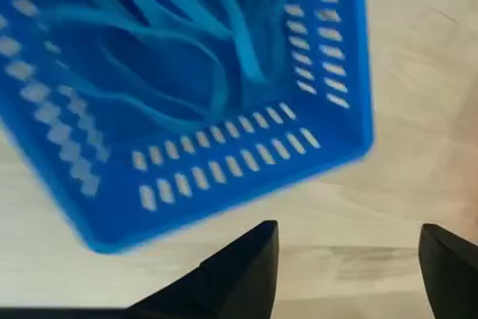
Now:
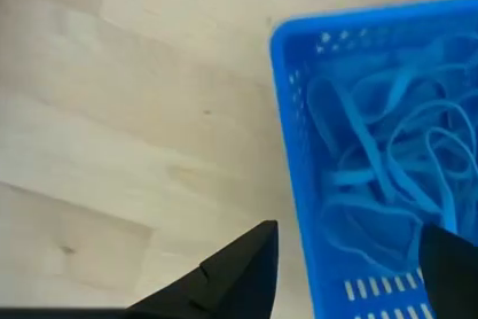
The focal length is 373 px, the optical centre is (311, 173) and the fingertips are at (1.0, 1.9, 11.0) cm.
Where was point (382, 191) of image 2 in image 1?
[136, 4]
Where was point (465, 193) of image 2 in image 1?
[264, 11]
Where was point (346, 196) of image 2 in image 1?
[84, 12]
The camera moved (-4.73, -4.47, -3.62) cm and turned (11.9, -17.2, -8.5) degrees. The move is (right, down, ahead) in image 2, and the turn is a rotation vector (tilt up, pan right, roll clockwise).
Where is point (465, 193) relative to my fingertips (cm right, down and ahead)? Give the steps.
In image 1: (264, 11)
Lens distortion: small
Without the rotation = (264, 11) rotated by (-11.9, 17.2, 8.5) degrees = (394, 98)
Disparity in y = 98 − 193 = -95 px
Pixels from centre = 98 − 173 = -75 px
Depth = (focal length × move down − pixels from centre × move ahead) / disparity = (373 × (-4.47) − (-75) × (-3.62)) / (-95) = (-1667.31 − 271.5) / (-95) = -1938.81 / (-95) = 20.4 cm
Right of the camera = (x − centre x) × depth / focal length = (465 − 311) × 20.4 / 373 = 8.4 cm
Down from the camera = (y − centre y) × depth / focal length = (193 − 173) × 20.4 / 373 = 1.1 cm
From the fingertips = (right, down, depth) − fingertips = (8.4, 1.1, 20.4) − (1.0, 1.9, 11.0) = (7.4, -0.8, 9.4) cm
Between the fingers? no
